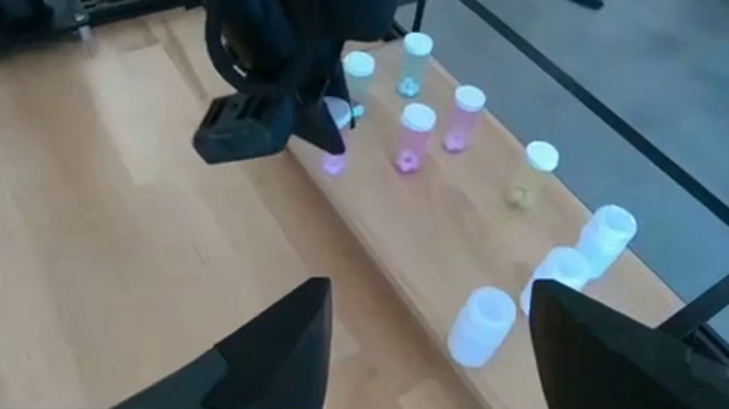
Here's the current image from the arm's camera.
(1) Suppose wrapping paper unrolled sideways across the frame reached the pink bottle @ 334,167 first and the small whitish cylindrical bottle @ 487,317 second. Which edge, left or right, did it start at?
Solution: Left
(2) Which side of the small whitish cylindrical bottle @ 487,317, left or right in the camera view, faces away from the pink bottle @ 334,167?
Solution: Right
